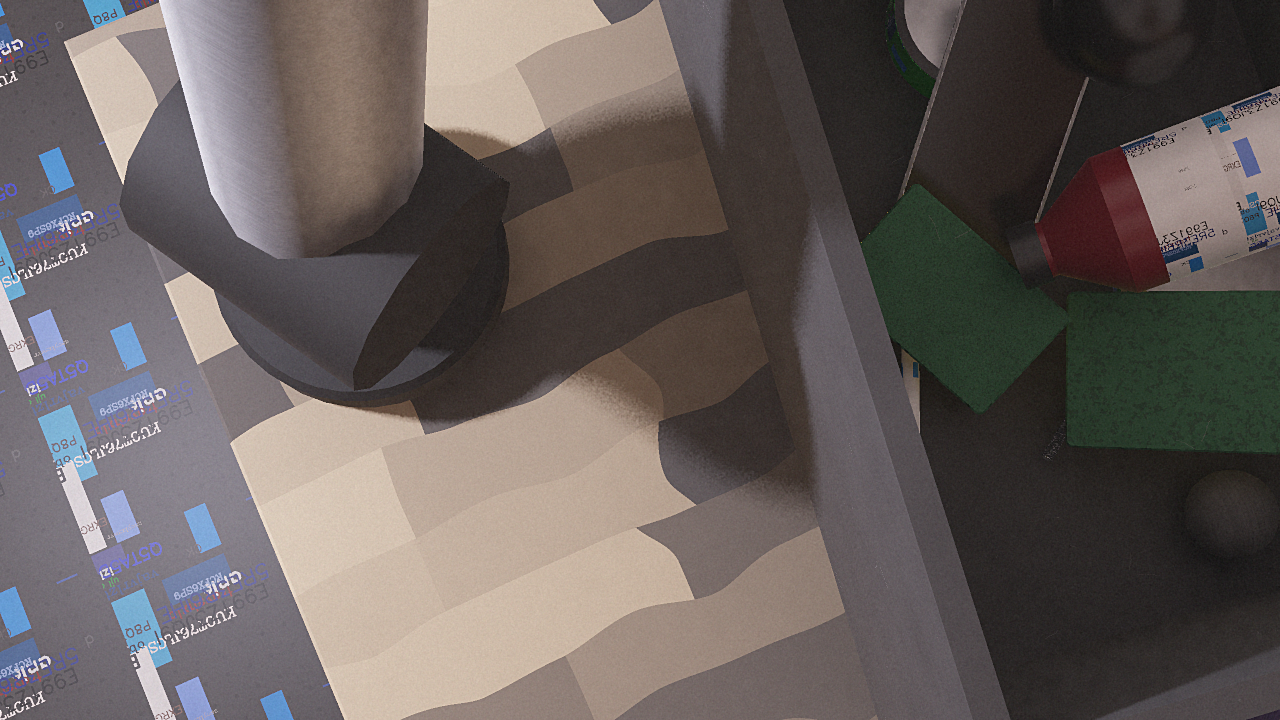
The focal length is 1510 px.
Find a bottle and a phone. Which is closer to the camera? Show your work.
Bottle: at (1164, 204), depth ≈ 64.5 cm
Phone: at (997, 118), depth ≈ 73.4 cm
Depths: 64.5 < 73.4
Closer to the camera: bottle
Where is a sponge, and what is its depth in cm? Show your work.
Location: (956, 300)
Edges: (871, 231), (1026, 367)
Span in the image = √((1026 - 871)² + (367 - 231)²) = 206 px
Actual span ≈ 9.7 cm
Distance = focal length · actual span / span in the image = 1510 · 9.7 / 206 = 71.1 cm
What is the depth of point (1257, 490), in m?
0.711
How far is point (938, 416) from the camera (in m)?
0.753
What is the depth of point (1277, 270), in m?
0.731
